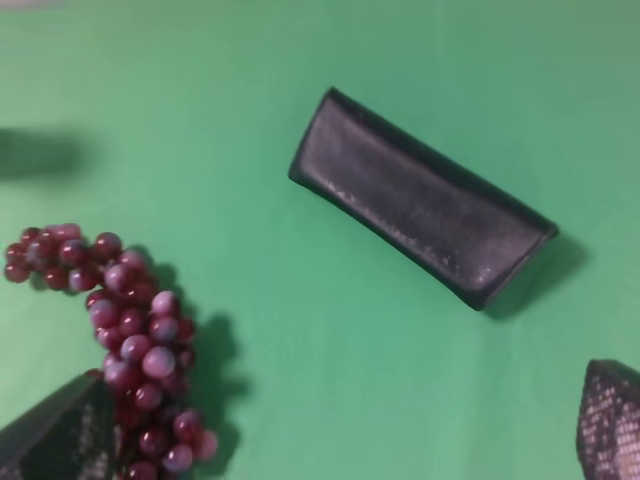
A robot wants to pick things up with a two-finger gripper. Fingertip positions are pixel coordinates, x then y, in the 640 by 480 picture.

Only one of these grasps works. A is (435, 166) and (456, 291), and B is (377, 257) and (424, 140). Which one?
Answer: B

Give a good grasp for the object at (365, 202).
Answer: [[371, 254], [451, 154]]

